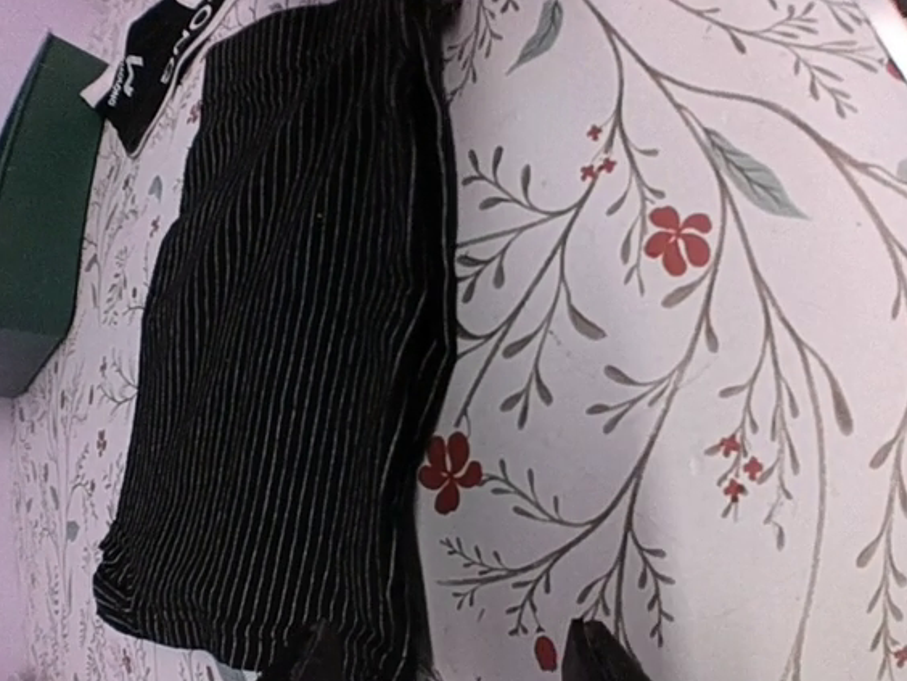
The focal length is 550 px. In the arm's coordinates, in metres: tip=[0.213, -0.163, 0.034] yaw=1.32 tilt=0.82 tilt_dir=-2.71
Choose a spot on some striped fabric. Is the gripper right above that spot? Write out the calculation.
Striped fabric: at (298, 353)
Where the gripper would land: (526, 610)
Gap right in the picture ≈ -0.072 m
Gap up in the picture ≈ 0.067 m
Picture right, in the arm's axes = (cos(yaw), sin(yaw)) = (cos(1.32), sin(1.32)) = (0.248, 0.969)
Picture up, in the arm's axes = (-sin(yaw), cos(yaw)) = (-0.969, 0.248)
Move = gap right · picture right + gap up · picture up = -0.072 · (0.248, 0.969) + 0.067 · (-0.969, 0.248) = (-0.083, -0.053) m
New position = tip + move = (0.213, -0.163) + (-0.083, -0.053) = (0.130, -0.216) m
Length of the move = √((-0.083)² + (-0.053)²) = 0.098 m
Lined up (within 0.02 m)? 0.098 ≥ 0.02, so no
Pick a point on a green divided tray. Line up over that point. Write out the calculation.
Green divided tray: at (18, 280)
Where the gripper would land: (526, 610)
Gap right in the picture ≈ -0.354 m
Gap up in the picture ≈ 0.147 m
Picture right, in the arm's axes = (cos(yaw), sin(yaw)) = (cos(1.32), sin(1.32)) = (0.248, 0.969)
Picture up, in the arm's axes = (-sin(yaw), cos(yaw)) = (-0.969, 0.248)
Move = gap right · picture right + gap up · picture up = -0.354 · (0.248, 0.969) + 0.147 · (-0.969, 0.248) = (-0.230, -0.307) m
New position = tip + move = (0.213, -0.163) + (-0.230, -0.307) = (-0.017, -0.470) m
Length of the move = √((-0.230)² + (-0.307)²) = 0.384 m
Lined up to begin with (within 0.02 m)? 0.384 ≥ 0.02, so no
